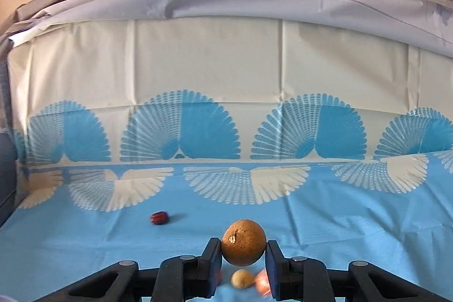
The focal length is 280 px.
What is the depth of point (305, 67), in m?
0.541
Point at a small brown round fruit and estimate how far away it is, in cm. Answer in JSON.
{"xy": [245, 239], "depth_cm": 13.1}
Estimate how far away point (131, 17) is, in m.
0.475
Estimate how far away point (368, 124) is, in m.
0.583
